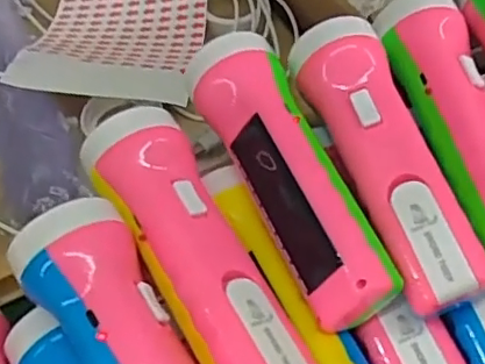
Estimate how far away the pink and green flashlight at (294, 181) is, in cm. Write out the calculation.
Edges: (213, 39), (371, 316)
Physical size: about 16.2 cm
Size in the image = sqrt((371 - 213)^2 + (316 - 39)^2) = 319 px
Focal length: about 660 px
Depth = focal length * physical size / size in the image = 660 * 16.2 / 319 = 33.5 cm
